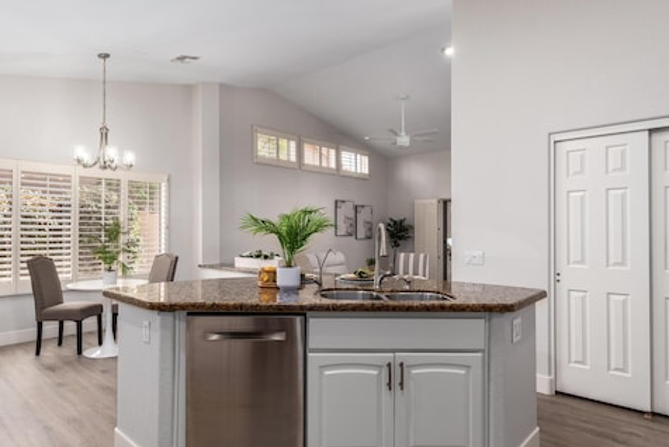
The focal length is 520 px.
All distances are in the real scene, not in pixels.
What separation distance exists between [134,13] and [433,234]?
7.31m

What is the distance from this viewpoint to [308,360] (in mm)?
2529

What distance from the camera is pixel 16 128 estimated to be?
5.47m

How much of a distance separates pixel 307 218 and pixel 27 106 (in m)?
4.39

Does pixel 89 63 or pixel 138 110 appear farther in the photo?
pixel 138 110

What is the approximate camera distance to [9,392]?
12.7 ft

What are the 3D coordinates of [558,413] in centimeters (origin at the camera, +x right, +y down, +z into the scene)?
(154, 131, 366)

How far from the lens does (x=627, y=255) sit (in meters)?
3.77

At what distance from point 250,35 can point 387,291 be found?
3594 mm

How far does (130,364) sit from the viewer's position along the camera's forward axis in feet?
8.88

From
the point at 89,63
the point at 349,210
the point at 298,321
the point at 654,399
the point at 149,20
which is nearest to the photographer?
the point at 298,321

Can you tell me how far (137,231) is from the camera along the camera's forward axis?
654 cm

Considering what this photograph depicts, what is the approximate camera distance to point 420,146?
10.2 m

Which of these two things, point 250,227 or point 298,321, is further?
point 250,227

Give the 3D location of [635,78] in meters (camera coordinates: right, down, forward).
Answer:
(2.06, -1.00, 3.66)

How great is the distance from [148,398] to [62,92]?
4.68m

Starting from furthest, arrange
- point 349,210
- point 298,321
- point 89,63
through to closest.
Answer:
point 349,210, point 89,63, point 298,321

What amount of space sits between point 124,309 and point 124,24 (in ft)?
9.59

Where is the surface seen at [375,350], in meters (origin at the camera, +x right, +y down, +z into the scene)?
(0.20, 0.62, 2.55)

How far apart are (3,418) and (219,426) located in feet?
6.26

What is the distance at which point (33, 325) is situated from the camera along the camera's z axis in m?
5.68

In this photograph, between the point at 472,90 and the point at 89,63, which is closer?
the point at 472,90

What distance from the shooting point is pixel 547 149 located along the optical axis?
408 centimetres
